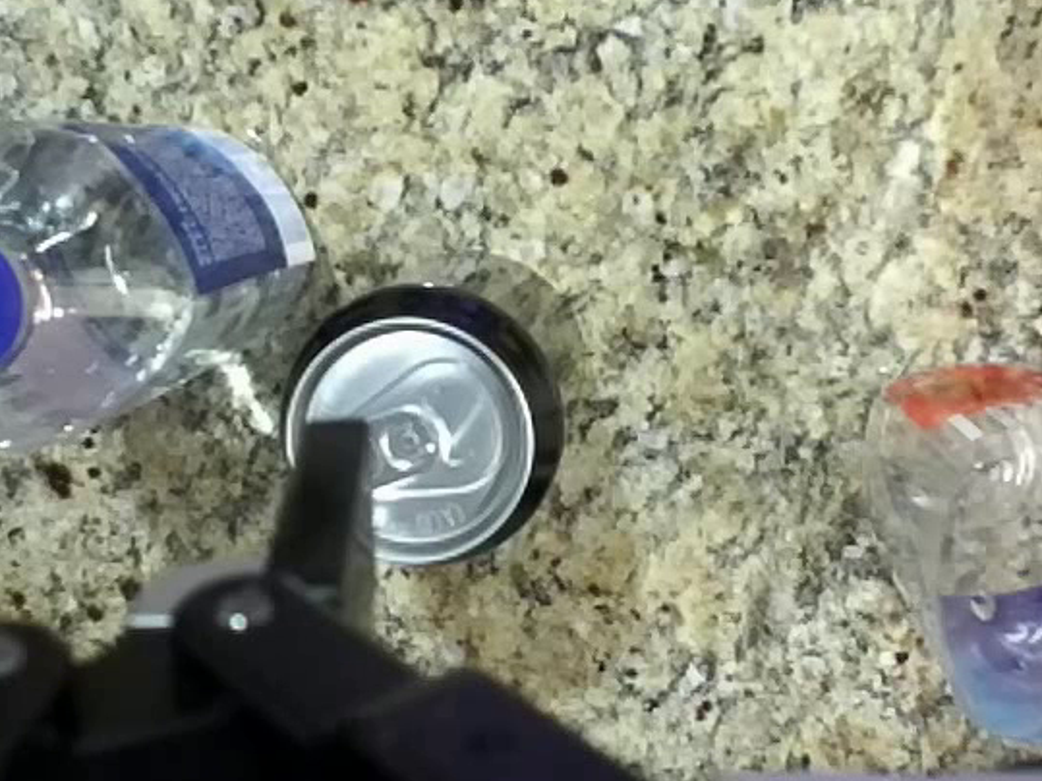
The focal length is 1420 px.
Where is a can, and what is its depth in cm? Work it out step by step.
Location: (418, 364)
Edges: (332, 313), (523, 521)
Apparent size = sqrt((523 - 332)^2 + (521 - 313)^2) = 282 px
Real size ≈ 6.2 cm
Depth = focal length * real size / apparent size = 1420 * 6.2 / 282 = 31.2 cm
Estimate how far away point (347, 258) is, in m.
0.426
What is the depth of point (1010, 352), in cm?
40.9
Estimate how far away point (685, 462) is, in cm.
42.3
